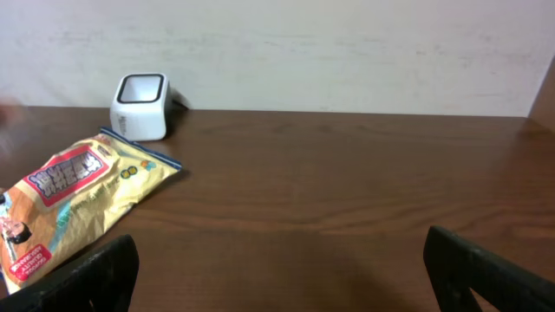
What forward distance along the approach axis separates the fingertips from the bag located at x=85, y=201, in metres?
0.176 m
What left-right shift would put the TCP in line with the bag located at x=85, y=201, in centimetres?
Left 20.2 cm
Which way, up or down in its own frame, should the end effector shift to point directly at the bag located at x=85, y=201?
Down
